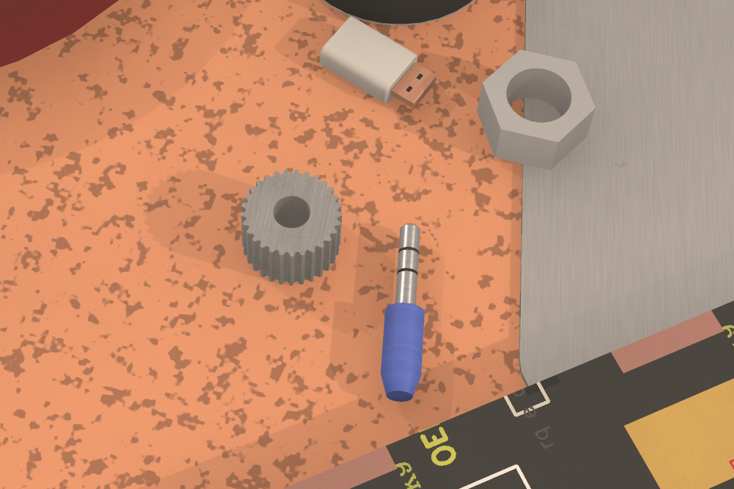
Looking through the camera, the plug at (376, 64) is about 538 millimetres away.
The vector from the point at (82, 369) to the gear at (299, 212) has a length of 82 millimetres.
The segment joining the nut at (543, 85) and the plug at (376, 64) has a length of 55 millimetres.
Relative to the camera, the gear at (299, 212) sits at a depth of 509 millimetres.
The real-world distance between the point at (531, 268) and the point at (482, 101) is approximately 59 millimetres.
